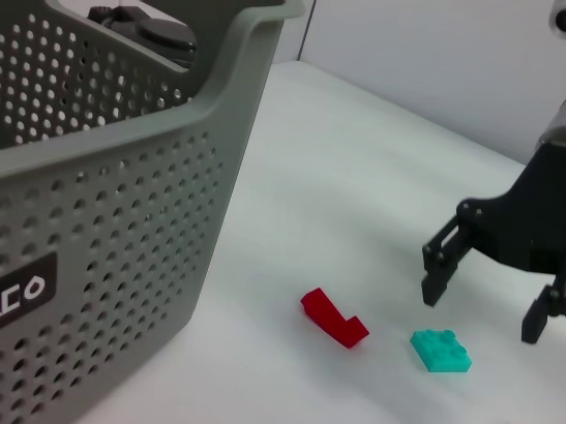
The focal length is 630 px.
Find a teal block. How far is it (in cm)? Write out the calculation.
Location: (442, 350)
Opposite edges: (416, 351), (467, 351)
Apparent span = 467 - 416 = 51 px
Actual span ~ 3.5 cm
Depth = focal length * actual span / apparent span = 630 * 3.5 / 51 = 43.2 cm
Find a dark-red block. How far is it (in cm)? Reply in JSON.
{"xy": [333, 318], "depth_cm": 42.1}
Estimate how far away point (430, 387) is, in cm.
41.0
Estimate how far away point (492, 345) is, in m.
0.473
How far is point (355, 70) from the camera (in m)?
0.938
